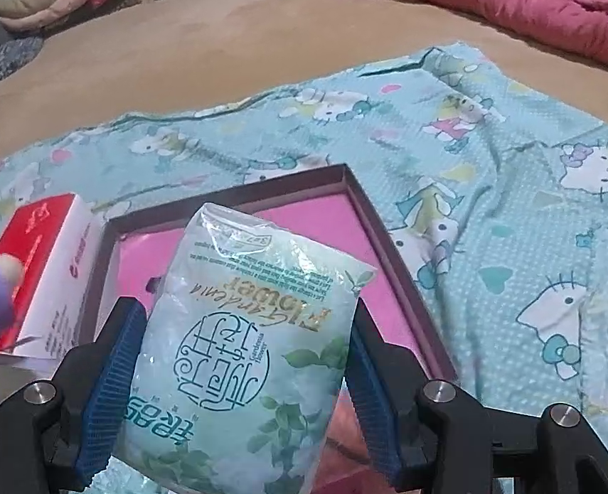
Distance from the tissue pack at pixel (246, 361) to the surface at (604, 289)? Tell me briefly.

~28.1 cm

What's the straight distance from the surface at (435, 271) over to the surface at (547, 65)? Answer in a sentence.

My estimate is 45.4 cm.

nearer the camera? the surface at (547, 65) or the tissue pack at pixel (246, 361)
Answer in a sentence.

The closer one is the tissue pack at pixel (246, 361).

